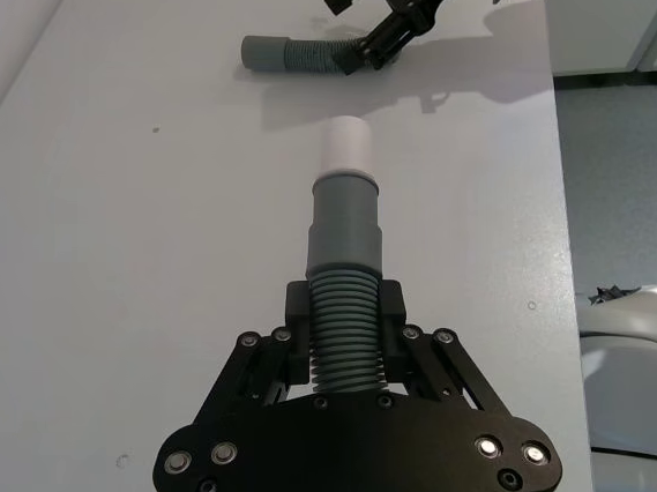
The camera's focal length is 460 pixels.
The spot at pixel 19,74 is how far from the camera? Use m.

0.38 metres.

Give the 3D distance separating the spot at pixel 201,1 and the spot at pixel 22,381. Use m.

0.39 metres.

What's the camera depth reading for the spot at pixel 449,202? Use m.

0.32 metres.

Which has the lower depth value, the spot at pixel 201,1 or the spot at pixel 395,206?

The spot at pixel 395,206.

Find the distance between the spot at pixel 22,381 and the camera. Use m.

0.24 metres.

